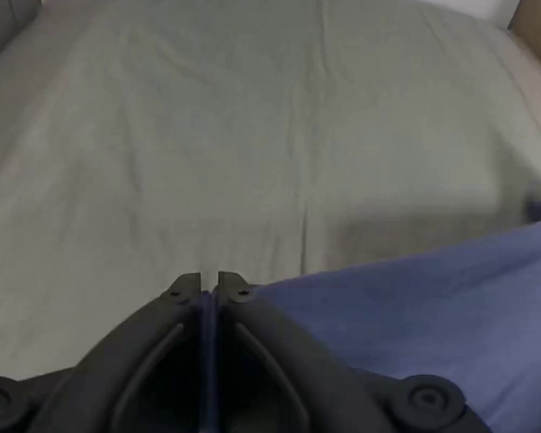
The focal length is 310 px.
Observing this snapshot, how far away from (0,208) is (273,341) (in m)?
0.361

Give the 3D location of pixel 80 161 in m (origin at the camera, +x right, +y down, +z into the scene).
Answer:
(-0.220, -0.058, 0.307)

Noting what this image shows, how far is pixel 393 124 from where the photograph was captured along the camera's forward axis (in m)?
0.397

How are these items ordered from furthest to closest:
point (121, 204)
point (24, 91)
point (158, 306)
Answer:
point (24, 91) > point (121, 204) > point (158, 306)

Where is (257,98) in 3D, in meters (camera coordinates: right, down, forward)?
(-0.015, -0.155, 0.387)

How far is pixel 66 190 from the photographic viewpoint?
28.9cm

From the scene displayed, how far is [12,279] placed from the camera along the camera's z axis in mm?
235

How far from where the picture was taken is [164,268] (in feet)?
0.893

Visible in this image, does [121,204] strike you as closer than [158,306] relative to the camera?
No

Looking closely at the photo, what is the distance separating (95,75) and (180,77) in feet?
0.459

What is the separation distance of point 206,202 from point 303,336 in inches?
9.59

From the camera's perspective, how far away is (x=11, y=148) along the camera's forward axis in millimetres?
300

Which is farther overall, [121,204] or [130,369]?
[121,204]

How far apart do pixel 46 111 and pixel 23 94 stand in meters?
0.084

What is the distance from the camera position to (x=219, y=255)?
11.29 inches

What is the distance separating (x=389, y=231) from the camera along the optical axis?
322 mm

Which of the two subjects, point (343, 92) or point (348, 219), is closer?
point (348, 219)

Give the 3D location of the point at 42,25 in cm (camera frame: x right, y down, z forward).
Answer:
(-48.8, -40.1, 44.5)

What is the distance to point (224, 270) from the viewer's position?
11.06 inches

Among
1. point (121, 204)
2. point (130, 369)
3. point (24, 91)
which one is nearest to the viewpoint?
point (130, 369)

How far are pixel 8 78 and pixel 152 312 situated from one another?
1.829 feet

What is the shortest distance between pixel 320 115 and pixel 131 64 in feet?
0.971

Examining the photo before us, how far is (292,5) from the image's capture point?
53.7 centimetres
